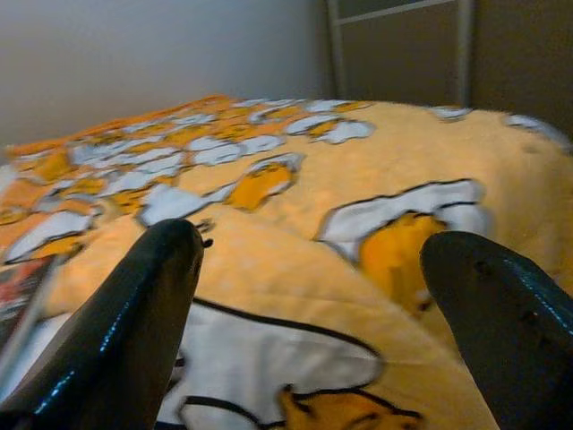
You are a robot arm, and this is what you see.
Query: Tell me the distance from the viewpoint to the surface at column 563, row 334.
Result: 5.8 cm
Query: What is the distance between the camera and the surface at column 387, row 246?
Result: 39.5 cm
Query: If you measured straight from the surface at column 166, row 124 to the surface at column 563, row 334 with a ruler, what would you get?
Result: 120.5 cm
Query: Out of the surface at column 357, row 250 and the surface at column 337, row 381, which is closer in?
Result: The surface at column 337, row 381
Query: Let me know the depth of the surface at column 166, row 124.
Result: 114.7 cm
Query: depth from camera for the surface at column 353, row 225
Result: 41.6 cm
